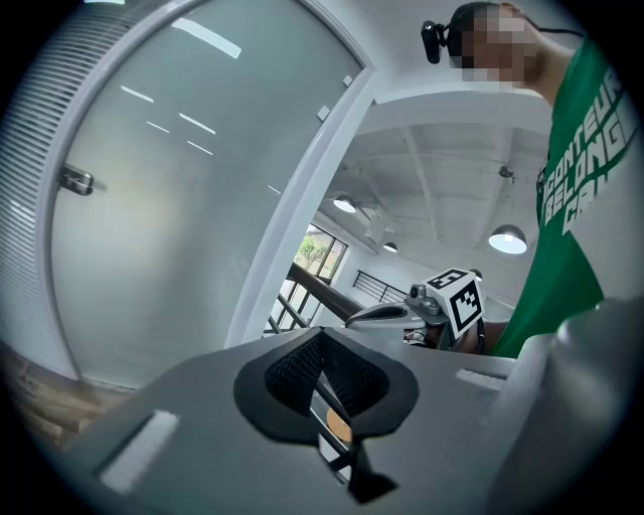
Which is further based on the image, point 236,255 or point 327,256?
point 327,256

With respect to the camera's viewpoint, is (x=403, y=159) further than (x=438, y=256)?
No

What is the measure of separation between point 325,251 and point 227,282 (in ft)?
16.871

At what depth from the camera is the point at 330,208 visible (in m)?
4.547

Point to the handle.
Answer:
(75, 182)

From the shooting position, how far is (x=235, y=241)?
54.5 cm

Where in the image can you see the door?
(172,202)

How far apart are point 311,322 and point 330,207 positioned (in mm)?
4857

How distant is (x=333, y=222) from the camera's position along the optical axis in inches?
178.81

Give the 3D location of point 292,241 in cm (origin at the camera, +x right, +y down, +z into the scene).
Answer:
(-13.2, -4.9, 64.1)

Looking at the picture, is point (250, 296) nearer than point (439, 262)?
Yes

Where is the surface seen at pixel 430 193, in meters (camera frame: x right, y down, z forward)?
(2.414, -1.349, 2.892)

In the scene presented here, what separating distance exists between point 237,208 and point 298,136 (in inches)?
15.42

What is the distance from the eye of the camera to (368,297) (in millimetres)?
6014

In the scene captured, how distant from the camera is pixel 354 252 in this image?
20.503ft

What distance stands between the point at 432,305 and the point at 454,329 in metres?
0.052

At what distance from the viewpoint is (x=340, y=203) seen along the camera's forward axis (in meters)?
2.991

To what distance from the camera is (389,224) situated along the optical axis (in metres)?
3.984

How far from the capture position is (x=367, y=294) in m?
6.070
